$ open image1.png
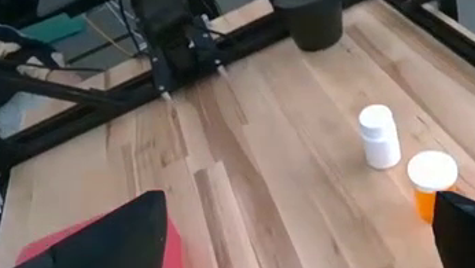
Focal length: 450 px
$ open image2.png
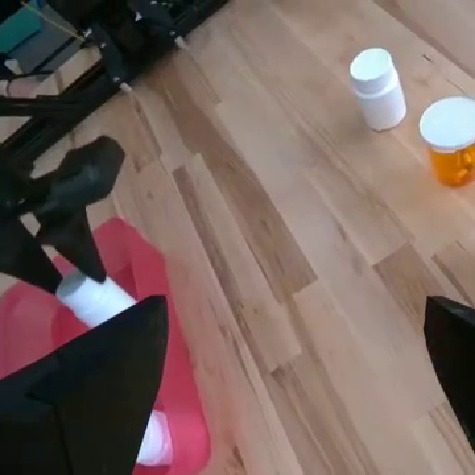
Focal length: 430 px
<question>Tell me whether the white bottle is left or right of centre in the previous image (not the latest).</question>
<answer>right</answer>
